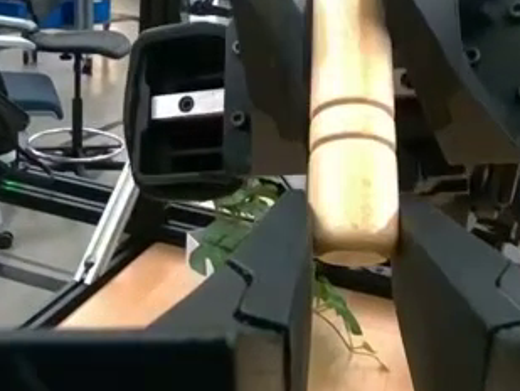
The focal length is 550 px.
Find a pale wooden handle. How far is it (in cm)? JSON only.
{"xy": [347, 78], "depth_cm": 10.5}
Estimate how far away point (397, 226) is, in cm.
9.5
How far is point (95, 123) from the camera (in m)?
3.17
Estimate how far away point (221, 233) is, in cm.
45.0
